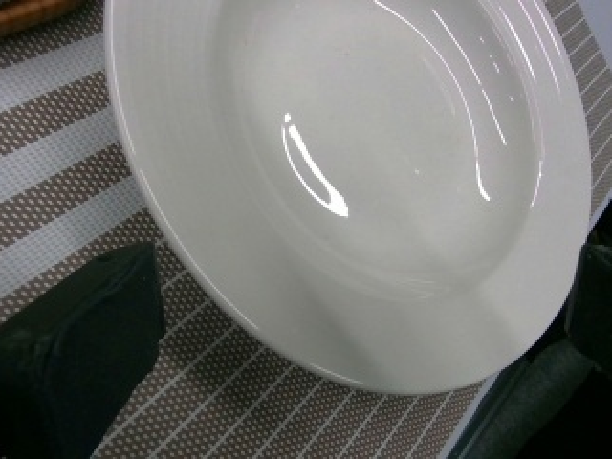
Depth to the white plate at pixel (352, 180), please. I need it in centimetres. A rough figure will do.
About 17 centimetres from the camera.

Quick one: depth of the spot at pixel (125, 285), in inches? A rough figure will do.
The spot at pixel (125, 285) sits about 3 inches away.

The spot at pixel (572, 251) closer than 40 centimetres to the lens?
Yes

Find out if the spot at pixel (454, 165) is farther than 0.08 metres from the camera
Yes

